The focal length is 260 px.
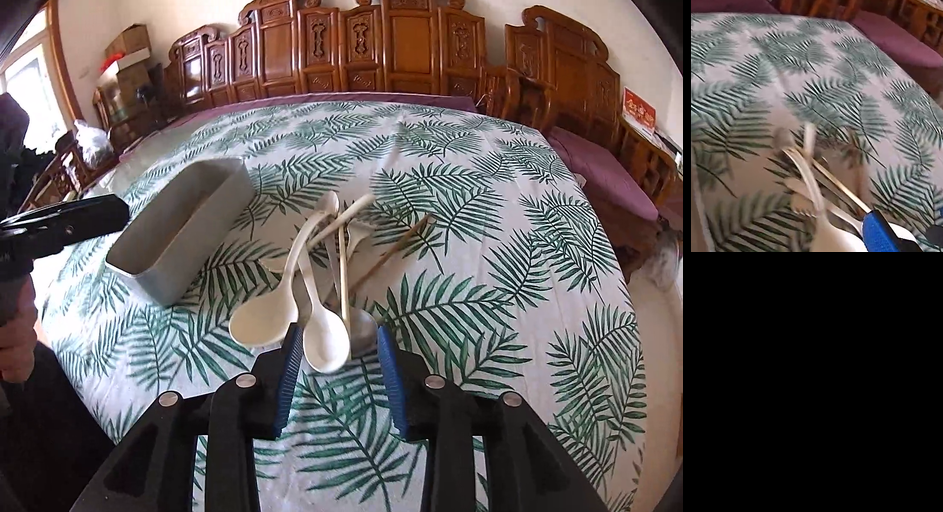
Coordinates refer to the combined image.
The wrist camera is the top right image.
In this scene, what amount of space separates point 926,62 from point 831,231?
1087 millimetres

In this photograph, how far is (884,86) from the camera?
537 millimetres

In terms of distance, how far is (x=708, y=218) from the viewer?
8.93 inches

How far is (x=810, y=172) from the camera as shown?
27.5cm

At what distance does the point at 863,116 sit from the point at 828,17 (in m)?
0.563

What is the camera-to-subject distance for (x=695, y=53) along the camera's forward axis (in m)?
0.435

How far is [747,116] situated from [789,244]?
18.3 cm

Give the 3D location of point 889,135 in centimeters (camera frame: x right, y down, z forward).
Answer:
(11.7, 1.4, 41.5)

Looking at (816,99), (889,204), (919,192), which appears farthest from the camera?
(816,99)

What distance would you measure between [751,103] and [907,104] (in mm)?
312

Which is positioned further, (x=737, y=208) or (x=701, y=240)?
(x=737, y=208)

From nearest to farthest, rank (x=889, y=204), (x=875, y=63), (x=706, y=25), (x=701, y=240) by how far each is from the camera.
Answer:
(x=701, y=240) < (x=889, y=204) < (x=706, y=25) < (x=875, y=63)

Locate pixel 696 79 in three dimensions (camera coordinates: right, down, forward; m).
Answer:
(-0.187, -0.076, 0.380)

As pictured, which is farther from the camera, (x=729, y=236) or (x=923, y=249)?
(x=923, y=249)

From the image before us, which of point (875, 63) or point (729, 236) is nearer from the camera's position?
point (729, 236)

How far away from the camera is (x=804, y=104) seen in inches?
15.94

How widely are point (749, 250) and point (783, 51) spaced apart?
1.340 feet

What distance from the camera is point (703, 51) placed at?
0.446 meters

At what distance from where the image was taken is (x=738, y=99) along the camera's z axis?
37.2 cm

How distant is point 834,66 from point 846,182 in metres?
0.290

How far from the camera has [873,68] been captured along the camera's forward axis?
1.925 ft

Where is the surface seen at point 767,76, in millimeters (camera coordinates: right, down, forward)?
(-82, -84, 436)

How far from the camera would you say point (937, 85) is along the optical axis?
132.0cm
